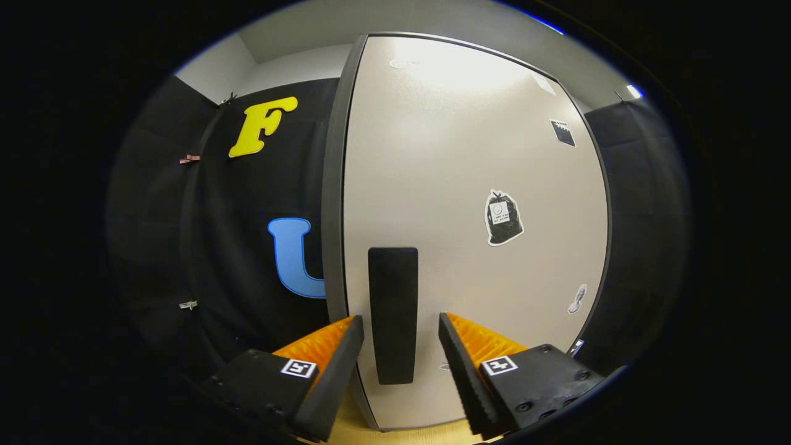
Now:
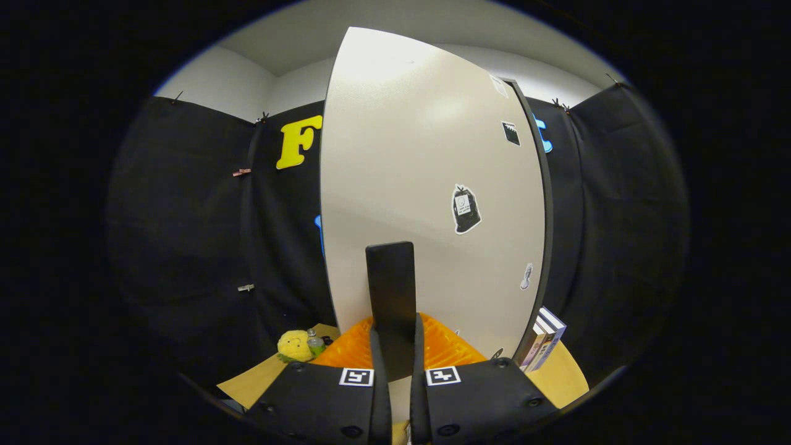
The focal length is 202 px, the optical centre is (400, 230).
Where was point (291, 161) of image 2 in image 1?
[247, 148]
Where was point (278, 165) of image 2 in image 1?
[231, 153]
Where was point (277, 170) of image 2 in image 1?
[228, 158]
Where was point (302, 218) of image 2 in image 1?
[255, 221]
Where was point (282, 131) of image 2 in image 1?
[245, 113]
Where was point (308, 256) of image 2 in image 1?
[255, 270]
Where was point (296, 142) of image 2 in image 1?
[259, 125]
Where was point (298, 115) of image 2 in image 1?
[268, 97]
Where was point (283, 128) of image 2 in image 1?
[247, 110]
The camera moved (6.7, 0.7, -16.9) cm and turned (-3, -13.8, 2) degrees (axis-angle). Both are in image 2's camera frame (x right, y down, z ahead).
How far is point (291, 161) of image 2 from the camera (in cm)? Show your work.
Match in image 1: (247, 148)
Lens distortion: too large to triangulate
Estimated depth ≈ 82.3 cm
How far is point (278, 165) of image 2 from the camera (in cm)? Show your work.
Match in image 1: (231, 153)
Lens distortion: too large to triangulate
Estimated depth ≈ 82.7 cm
